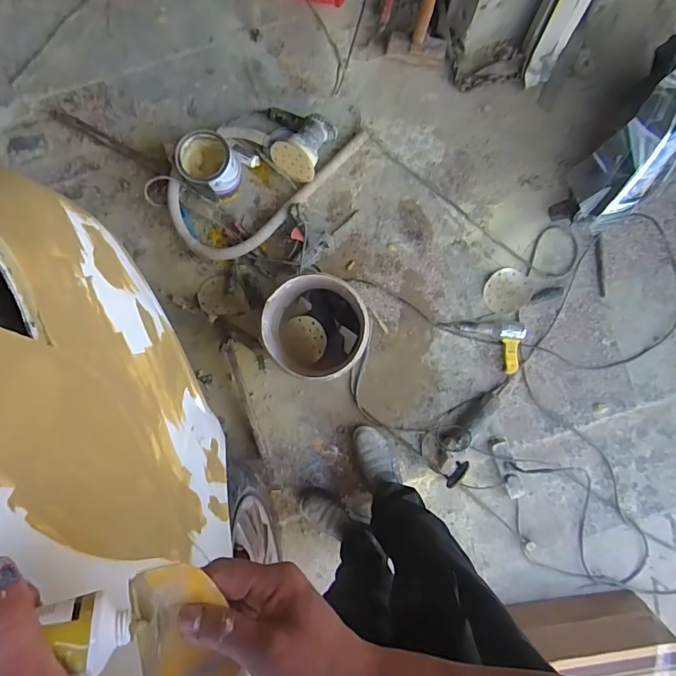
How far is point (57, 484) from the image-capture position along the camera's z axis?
45.2 cm

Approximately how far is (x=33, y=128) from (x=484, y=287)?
1468mm

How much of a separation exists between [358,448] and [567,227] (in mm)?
893

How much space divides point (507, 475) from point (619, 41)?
1.413 m

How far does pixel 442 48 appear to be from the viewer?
1.310m

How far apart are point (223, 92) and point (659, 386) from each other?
62.14 inches

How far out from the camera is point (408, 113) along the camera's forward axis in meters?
1.373

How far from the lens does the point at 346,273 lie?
1.311 meters

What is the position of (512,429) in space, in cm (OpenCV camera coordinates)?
(51.2, 26.7, 127.7)

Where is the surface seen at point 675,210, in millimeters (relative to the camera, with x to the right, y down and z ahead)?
(1049, -396, 1351)

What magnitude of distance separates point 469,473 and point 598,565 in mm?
453

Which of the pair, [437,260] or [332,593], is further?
[437,260]

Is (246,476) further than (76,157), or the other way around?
(76,157)

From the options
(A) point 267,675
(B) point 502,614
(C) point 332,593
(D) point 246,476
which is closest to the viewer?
(A) point 267,675

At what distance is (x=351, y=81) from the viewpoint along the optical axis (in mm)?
1333

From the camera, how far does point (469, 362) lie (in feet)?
4.247

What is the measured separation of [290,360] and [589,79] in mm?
1238

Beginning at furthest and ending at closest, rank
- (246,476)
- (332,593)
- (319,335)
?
(319,335)
(246,476)
(332,593)

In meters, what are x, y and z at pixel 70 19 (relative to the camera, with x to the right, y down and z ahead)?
(-0.843, -1.005, 1.373)

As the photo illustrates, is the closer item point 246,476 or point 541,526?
point 246,476

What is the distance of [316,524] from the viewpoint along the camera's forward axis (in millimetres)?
1250

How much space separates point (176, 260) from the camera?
4.355ft

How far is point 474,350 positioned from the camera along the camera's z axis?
1296 millimetres
